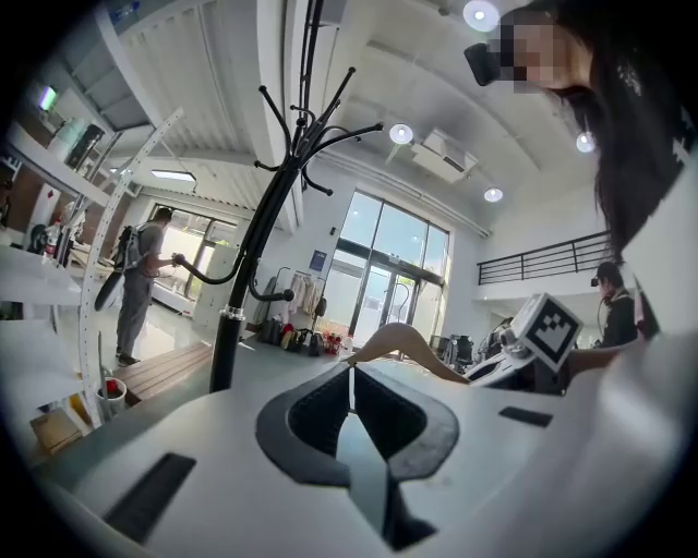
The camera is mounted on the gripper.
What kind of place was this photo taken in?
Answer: It was taken inside a bright, white-walled room with a high ceiling and tall windows.
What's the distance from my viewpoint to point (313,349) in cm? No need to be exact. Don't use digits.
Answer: three hundred four centimetres
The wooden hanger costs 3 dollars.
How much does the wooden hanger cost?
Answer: 3 dollars
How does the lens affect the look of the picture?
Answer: The wide fisheye lens bends straight lines and leaves the corners of the picture black.
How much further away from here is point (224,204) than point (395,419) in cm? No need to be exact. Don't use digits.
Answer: three hundred twenty-three centimetres
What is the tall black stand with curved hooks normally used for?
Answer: It is normally used for hanging up coats, hats and bags.
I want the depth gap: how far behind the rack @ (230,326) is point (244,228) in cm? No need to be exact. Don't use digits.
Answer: three hundred ten centimetres
